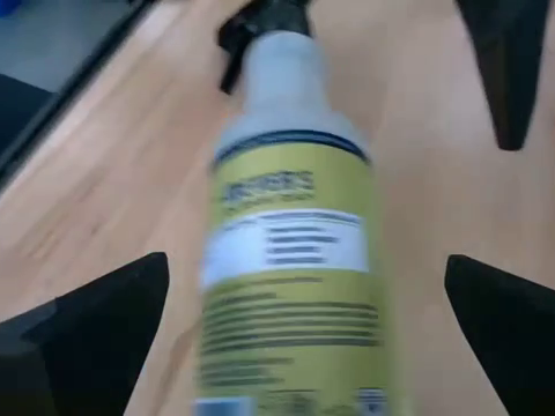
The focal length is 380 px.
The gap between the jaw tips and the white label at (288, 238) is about 1.1 centimeters.
